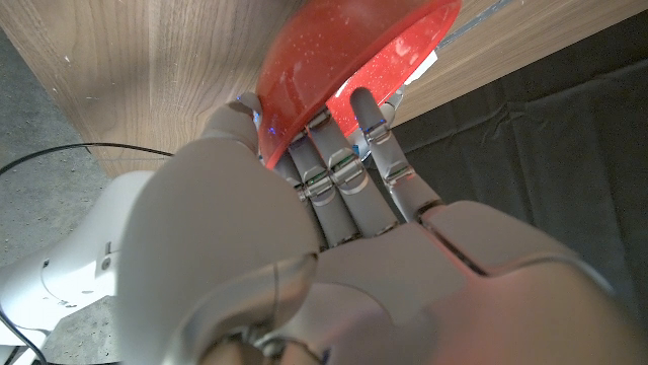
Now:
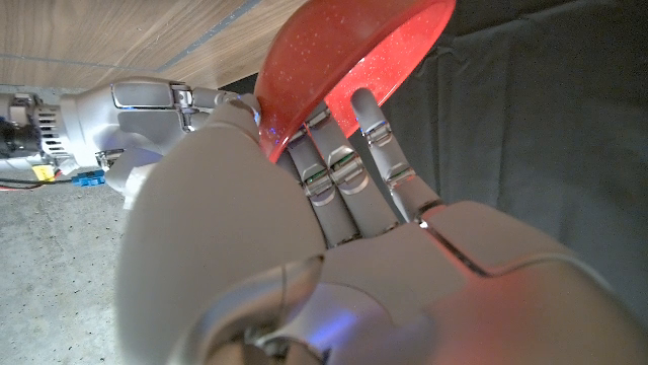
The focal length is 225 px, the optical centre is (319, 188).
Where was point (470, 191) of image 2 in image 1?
[582, 248]
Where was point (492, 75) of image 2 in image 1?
[578, 129]
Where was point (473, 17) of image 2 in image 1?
[542, 85]
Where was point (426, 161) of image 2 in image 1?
[518, 217]
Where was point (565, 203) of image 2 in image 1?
out of view
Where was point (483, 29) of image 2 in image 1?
[556, 93]
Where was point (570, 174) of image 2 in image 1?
out of view
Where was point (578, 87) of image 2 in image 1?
out of view
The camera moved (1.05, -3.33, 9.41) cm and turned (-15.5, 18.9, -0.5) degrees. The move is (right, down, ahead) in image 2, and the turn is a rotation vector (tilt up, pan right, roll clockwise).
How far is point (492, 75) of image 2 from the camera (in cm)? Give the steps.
Match in image 1: (578, 129)
Lens distortion: small, but non-square pixels can throw off triangulation
Estimated depth: about 38.9 cm
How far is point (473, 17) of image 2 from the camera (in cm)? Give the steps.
Match in image 1: (542, 85)
Lens distortion: small, but non-square pixels can throw off triangulation
Estimated depth: about 38.6 cm
